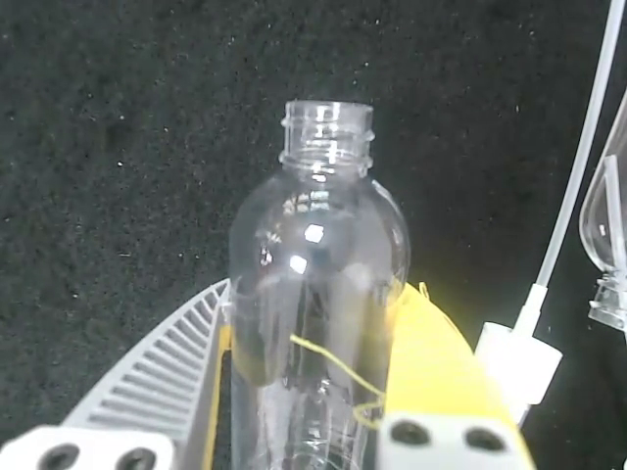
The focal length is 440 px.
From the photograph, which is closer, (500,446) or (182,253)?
(500,446)

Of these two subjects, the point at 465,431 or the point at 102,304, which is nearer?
the point at 465,431

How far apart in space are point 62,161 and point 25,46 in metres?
0.04

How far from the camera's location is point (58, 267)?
14.8 cm

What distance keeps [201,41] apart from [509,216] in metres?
0.12

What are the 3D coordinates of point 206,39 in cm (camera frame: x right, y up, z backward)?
(-3.1, 6.2, -14.5)

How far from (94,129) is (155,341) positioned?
7.9 centimetres

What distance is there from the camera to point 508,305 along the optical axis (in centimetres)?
15.0

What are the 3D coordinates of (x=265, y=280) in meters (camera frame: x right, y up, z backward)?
(-0.009, -0.013, -0.108)

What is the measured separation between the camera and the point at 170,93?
0.15 m

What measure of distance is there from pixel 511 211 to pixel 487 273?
0.87 inches

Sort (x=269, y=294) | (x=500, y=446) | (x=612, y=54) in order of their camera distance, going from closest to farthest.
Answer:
(x=500, y=446) → (x=269, y=294) → (x=612, y=54)

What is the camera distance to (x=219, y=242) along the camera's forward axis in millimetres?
148

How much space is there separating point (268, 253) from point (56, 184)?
8.5 centimetres

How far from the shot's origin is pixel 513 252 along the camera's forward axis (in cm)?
14.9

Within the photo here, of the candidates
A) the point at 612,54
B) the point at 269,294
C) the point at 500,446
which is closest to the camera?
the point at 500,446

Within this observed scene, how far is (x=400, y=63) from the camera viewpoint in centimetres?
14.6

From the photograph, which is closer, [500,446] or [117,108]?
[500,446]

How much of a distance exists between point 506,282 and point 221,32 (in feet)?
0.41

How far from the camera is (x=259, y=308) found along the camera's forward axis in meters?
0.11

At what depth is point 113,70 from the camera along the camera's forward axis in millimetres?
145

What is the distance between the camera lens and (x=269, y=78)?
0.15 meters

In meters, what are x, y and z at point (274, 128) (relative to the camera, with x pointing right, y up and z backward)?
(-0.009, 0.033, -0.147)
